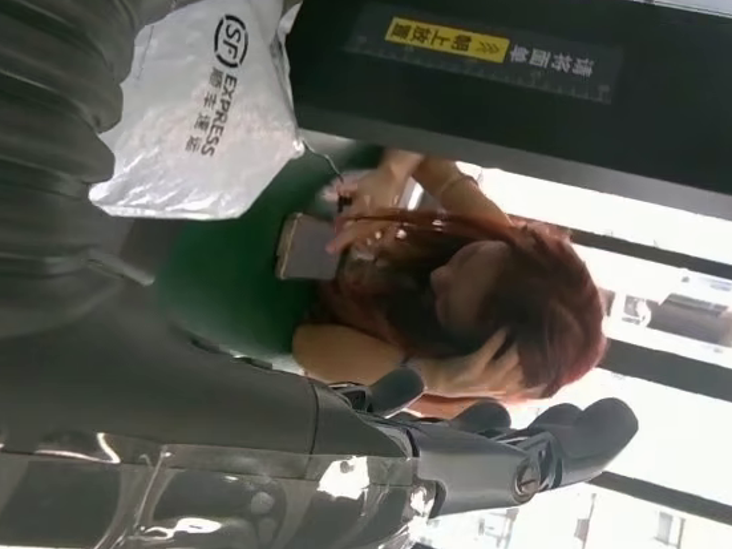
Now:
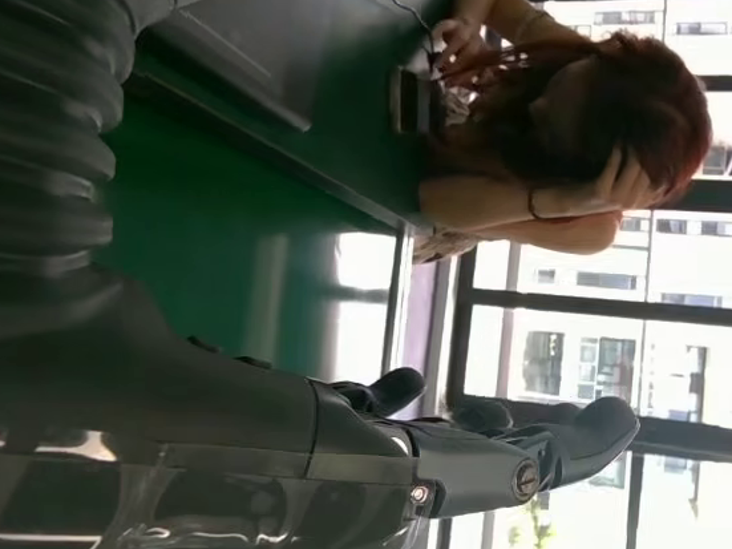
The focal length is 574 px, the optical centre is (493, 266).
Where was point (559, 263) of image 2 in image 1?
hidden
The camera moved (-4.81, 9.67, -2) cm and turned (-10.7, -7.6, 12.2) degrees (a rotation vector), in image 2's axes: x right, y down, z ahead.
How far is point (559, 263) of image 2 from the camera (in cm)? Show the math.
In image 1: hidden, so can't triangulate
Depth ≈ 347.7 cm
